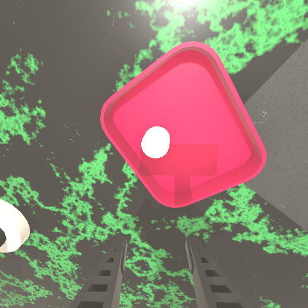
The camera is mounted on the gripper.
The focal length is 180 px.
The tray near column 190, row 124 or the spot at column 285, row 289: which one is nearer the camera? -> The nearer one is the tray near column 190, row 124.
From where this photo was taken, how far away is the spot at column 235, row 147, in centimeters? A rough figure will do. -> Looks like 17 centimeters.
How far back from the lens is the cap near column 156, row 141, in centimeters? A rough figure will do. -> Approximately 15 centimeters.
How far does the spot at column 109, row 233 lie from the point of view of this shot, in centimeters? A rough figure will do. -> Somewhere near 24 centimeters.
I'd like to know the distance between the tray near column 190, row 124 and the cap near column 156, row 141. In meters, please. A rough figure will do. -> Roughly 0.04 meters.
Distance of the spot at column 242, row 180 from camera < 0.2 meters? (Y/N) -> Y
